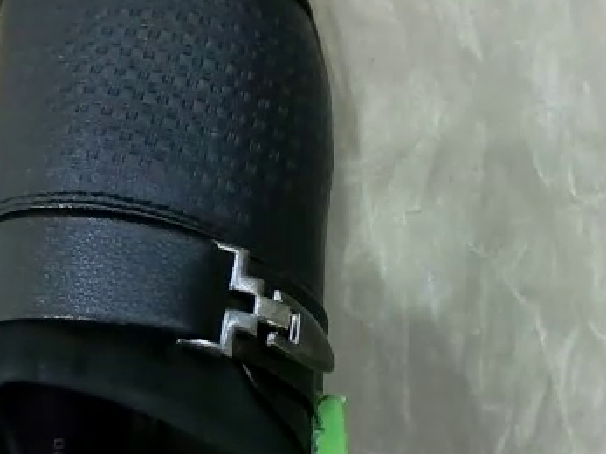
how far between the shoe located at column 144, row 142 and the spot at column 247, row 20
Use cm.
3.1
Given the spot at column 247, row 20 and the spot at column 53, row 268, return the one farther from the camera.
spot at column 247, row 20
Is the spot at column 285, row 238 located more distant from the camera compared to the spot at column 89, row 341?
Yes
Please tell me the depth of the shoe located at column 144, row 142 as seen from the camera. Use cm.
9.7
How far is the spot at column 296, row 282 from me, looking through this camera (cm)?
10.7
